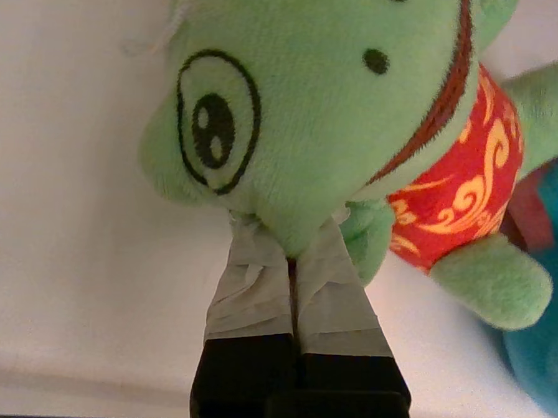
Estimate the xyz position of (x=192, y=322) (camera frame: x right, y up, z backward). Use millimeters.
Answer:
(-37, -49, -170)

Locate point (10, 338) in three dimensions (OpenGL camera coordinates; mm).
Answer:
(-101, -49, -142)

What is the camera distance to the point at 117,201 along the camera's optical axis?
16.5cm

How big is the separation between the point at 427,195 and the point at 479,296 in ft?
0.15

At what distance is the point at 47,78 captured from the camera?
0.529 feet

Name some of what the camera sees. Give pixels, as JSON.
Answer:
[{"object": "green plush frog", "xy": [316, 113]}]

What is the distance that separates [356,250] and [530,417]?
0.605ft

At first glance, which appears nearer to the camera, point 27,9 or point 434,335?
point 27,9

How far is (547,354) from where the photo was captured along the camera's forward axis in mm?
195

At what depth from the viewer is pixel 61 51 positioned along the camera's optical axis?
165mm

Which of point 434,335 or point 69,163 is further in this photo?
point 434,335

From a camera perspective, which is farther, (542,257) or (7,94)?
(542,257)

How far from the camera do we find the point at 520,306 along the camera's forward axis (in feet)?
0.51

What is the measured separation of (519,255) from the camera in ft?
0.54

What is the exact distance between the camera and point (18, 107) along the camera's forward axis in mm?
155

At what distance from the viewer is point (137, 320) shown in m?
0.16

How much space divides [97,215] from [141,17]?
0.309 ft

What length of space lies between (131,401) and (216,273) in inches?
2.47
